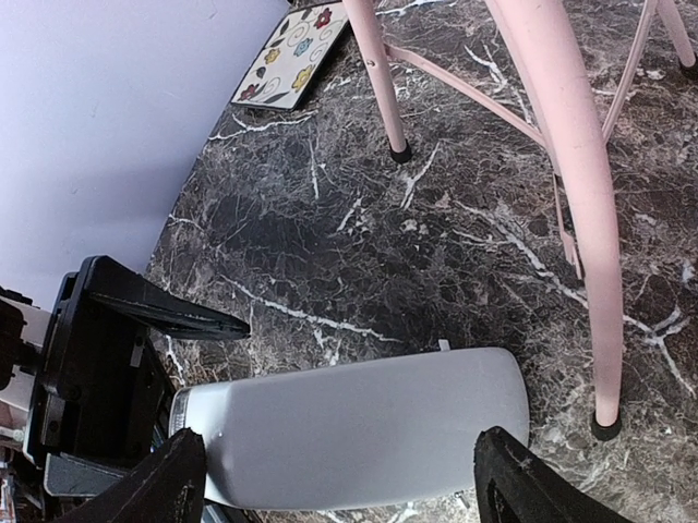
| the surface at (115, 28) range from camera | 19.2 inches |
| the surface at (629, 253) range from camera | 7.7 inches |
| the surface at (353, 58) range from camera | 17.2 inches |
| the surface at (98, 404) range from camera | 5.7 inches |
